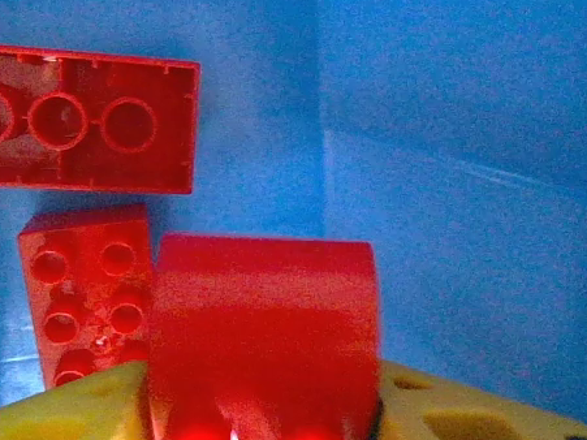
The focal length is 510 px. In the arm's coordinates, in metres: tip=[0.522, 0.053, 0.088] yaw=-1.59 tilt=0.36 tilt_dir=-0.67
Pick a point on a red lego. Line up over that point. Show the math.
Red lego: pixel (264, 324)
Where the gripper would land: (253, 388)
Offset right in the image ≈ -0.002 m
Offset up in the image ≈ 0.020 m
Image right, in the arm's axes = (cos(yaw), sin(yaw)) = (cos(-1.59), sin(-1.59)) = (-0.019, -1.000)
Image up, in the arm's axes = (-sin(yaw), cos(yaw)) = (1.000, -0.019)
Move = offset right * image right + offset up * image up = -0.002 * (-0.019, -1.000) + 0.020 * (1.000, -0.019) = (0.020, 0.002) m
New position = tip + move = (0.522, 0.053) + (0.020, 0.002) = (0.542, 0.055) m
Distance to move = sqrt(0.020^2 + 0.002^2) = 0.02010 m
Lined up before moving (within 0.02 m)? 0.02010 >= 0.02, so no
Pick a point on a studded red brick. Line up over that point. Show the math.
Studded red brick: pixel (82, 285)
Where the gripper would land: (253, 388)
Offset right in the image ≈ -0.035 m
Offset up in the image ≈ 0.004 m
Image right, in the arm's axes = (cos(yaw), sin(yaw)) = (cos(-1.59), sin(-1.59)) = (-0.019, -1.000)
Image up, in the arm's axes = (-sin(yaw), cos(yaw)) = (1.000, -0.019)
Move = offset right * image right + offset up * image up = -0.035 * (-0.019, -1.000) + 0.004 * (1.000, -0.019) = (0.005, 0.035) m
New position = tip + move = (0.522, 0.053) + (0.005, 0.035) = (0.527, 0.088) m
Distance to move = sqrt(0.005^2 + 0.035^2) = 0.035 m
Lined up before moving (within 0.02 m)? 0.035 >= 0.02, so no
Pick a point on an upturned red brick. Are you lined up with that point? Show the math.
Upturned red brick: pixel (50, 116)
Where the gripper would land: (253, 388)
Offset right in the image ≈ -0.039 m
Offset up in the image ≈ 0.048 m
Image right, in the arm's axes = (cos(yaw), sin(yaw)) = (cos(-1.59), sin(-1.59)) = (-0.019, -1.000)
Image up, in the arm's axes = (-sin(yaw), cos(yaw)) = (1.000, -0.019)
Move = offset right * image right + offset up * image up = -0.039 * (-0.019, -1.000) + 0.048 * (1.000, -0.019) = (0.049, 0.038) m
New position = tip + move = (0.522, 0.053) + (0.049, 0.038) = (0.571, 0.091) m
Distance to move = sqrt(0.049^2 + 0.038^2) = 0.062 m
Lined up (within 0.02 m)? 0.062 >= 0.02, so no
